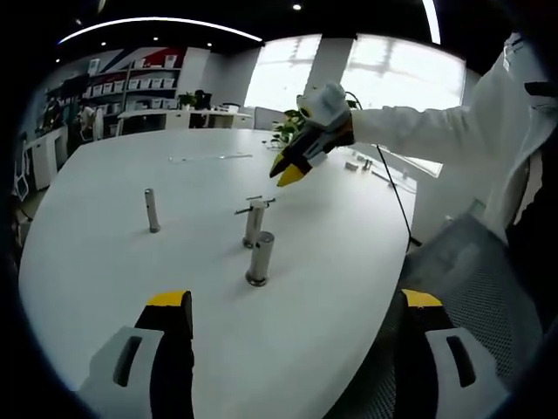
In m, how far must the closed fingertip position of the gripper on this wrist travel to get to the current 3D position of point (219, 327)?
0.091

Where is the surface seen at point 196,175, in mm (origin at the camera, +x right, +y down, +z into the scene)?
(-228, -92, 397)

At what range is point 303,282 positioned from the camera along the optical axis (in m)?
0.221

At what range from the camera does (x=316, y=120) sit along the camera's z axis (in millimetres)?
271

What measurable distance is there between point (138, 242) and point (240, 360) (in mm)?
198

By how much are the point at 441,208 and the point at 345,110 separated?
2.302m

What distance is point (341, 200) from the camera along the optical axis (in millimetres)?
487

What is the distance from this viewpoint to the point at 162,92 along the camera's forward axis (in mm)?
3131

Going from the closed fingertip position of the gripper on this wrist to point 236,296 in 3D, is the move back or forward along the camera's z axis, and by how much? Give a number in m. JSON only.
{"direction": "forward", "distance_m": 0.063}

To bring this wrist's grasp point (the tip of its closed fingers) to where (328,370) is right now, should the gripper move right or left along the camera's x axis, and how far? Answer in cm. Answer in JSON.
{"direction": "right", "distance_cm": 3.2}

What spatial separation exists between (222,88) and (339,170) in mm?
5230

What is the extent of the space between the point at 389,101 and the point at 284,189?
7.971ft

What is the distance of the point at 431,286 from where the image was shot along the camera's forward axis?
0.739ft

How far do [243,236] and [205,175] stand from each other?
9.09 inches

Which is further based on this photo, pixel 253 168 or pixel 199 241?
pixel 253 168

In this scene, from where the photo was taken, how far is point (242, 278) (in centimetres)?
20.2

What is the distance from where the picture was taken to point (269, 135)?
1.174 metres

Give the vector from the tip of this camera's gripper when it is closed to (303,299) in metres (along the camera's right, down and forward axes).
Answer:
(0.011, 0.042, 0.082)

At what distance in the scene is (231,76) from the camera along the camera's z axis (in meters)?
3.831

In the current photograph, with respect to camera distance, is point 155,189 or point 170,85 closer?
point 155,189

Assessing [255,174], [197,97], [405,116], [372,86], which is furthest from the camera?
[197,97]

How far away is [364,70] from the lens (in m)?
1.920

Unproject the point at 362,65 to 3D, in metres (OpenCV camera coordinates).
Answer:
(1.043, -2.175, 1.910)

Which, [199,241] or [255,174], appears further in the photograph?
[255,174]

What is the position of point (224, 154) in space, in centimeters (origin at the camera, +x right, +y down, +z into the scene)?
(-22.8, -20.2, 58.0)

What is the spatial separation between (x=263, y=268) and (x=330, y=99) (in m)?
0.251

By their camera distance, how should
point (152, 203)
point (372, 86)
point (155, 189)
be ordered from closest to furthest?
point (152, 203) → point (155, 189) → point (372, 86)
